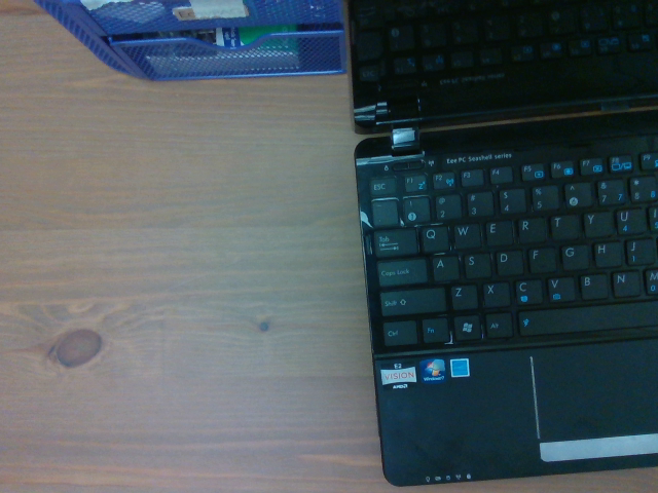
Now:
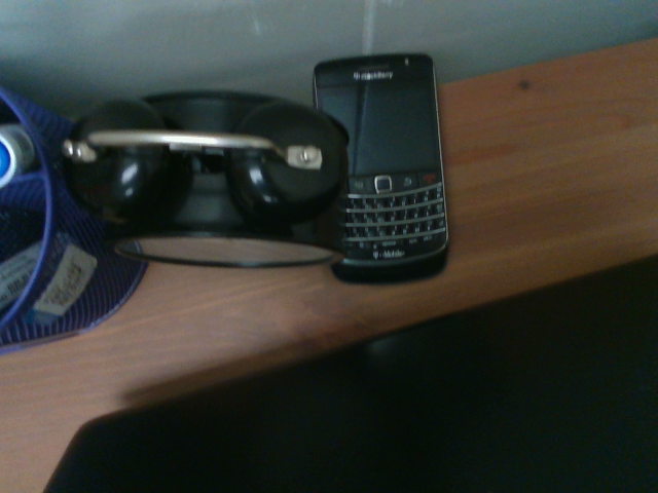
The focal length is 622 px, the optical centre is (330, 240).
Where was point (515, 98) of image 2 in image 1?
out of view
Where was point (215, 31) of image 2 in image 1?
out of view
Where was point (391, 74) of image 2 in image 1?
out of view
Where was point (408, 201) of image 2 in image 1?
out of view
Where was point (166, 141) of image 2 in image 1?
out of view
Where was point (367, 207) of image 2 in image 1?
out of view
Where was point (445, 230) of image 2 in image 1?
out of view
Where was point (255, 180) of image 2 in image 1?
out of view
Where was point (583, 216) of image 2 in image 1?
out of view
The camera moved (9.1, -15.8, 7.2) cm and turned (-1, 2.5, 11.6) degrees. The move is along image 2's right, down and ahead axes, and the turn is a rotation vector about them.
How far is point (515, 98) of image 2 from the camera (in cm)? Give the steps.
Match in image 1: out of view, so can't triangulate
Estimated depth ~ 30.1 cm
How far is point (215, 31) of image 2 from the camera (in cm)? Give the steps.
Match in image 1: out of view, so can't triangulate
Estimated depth ~ 26.1 cm
